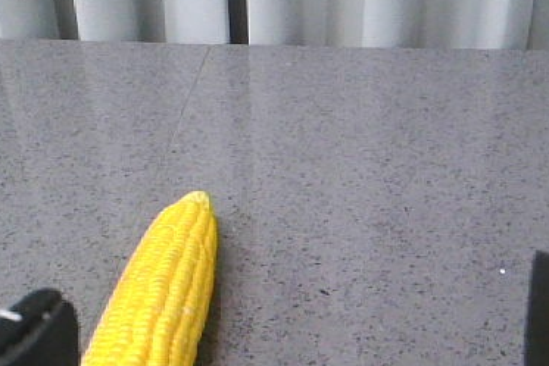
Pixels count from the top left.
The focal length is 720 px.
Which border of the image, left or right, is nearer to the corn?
left
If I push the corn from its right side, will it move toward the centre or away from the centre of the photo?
away from the centre
